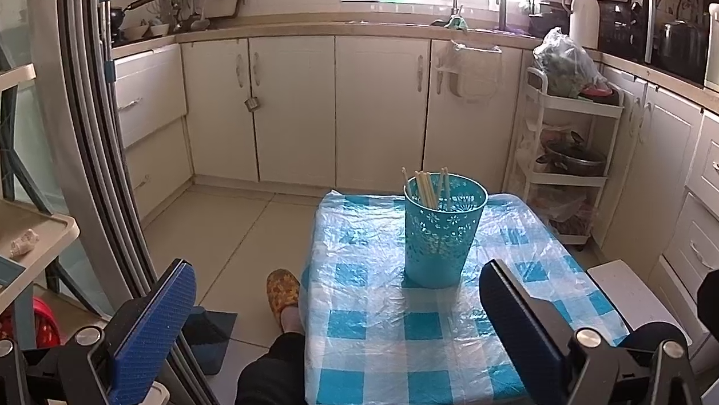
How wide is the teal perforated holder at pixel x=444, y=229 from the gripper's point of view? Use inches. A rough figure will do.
4 inches
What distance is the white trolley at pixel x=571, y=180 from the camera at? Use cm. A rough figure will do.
106 centimeters
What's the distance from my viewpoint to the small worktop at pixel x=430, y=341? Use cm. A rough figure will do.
44 centimeters
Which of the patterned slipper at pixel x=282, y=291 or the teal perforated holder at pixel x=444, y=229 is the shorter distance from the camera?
the teal perforated holder
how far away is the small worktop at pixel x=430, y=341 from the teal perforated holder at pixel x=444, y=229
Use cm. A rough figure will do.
16 centimeters
